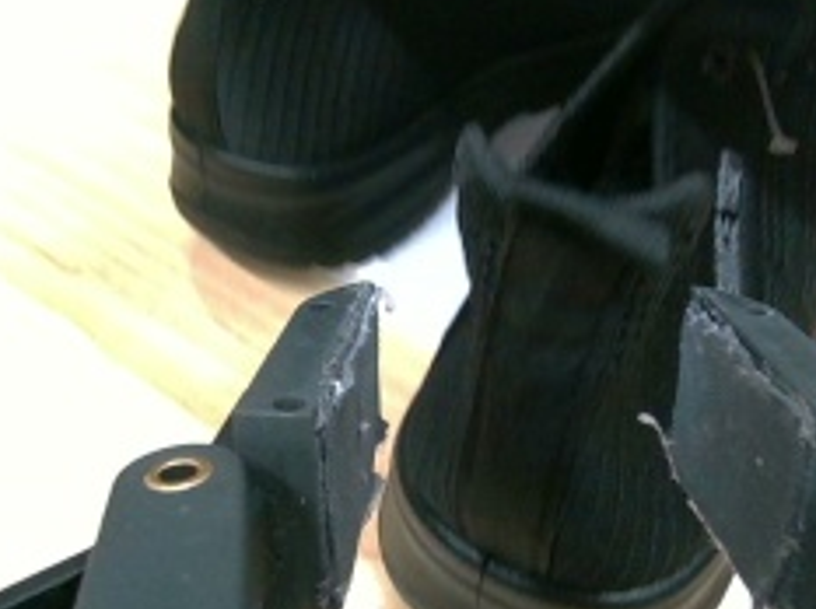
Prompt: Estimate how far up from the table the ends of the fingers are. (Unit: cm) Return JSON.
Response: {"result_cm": 10.8}

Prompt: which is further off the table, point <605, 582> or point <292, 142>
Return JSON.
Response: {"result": "point <292, 142>"}

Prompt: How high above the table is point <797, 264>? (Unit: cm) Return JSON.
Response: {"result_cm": 6.1}

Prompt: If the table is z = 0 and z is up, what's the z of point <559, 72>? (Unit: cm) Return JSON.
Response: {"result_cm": 3.0}

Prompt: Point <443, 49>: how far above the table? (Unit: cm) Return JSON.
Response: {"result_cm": 6.5}

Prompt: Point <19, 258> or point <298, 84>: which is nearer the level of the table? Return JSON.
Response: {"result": "point <19, 258>"}

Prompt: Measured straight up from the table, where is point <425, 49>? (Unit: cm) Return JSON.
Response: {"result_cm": 6.8}

